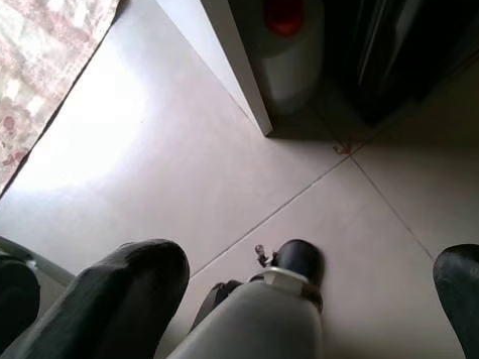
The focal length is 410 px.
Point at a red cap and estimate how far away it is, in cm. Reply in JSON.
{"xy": [281, 27], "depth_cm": 41.6}
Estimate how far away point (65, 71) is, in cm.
68.9
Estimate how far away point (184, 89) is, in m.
0.663
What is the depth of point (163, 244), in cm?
9.9
